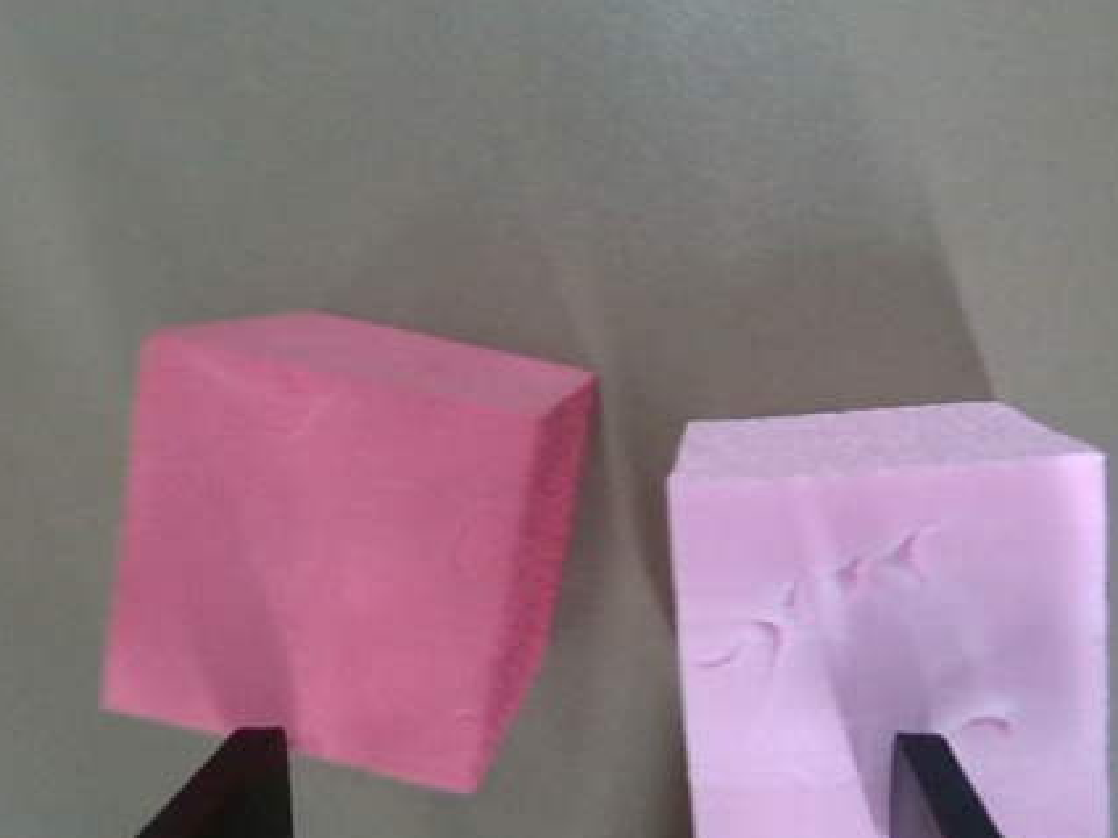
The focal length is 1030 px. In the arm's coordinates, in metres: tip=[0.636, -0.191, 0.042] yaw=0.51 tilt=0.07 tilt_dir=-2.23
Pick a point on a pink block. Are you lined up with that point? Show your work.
Pink block: at (889, 570)
Going straight down, the gripper lands at: (618, 681)
Offset right in the image ≈ 0.045 m
Offset up in the image ≈ 0.040 m
Image right, in the arm's axes = (cos(yaw), sin(yaw)) = (cos(0.51), sin(0.51)) = (0.873, 0.488)
Image up, in the arm's axes = (-sin(yaw), cos(yaw)) = (-0.488, 0.873)
Move = offset right × image right + offset up × image up = 0.045 × (0.873, 0.488) + 0.040 × (-0.488, 0.873) = (0.020, 0.057) m
Goal = tip + move = (0.636, -0.191) + (0.020, 0.057) = (0.656, -0.134) m
Distance to move = √(0.020² + 0.057²) = 0.060 m
Lined up (within 0.02 m)? 0.060 ≥ 0.02, so no
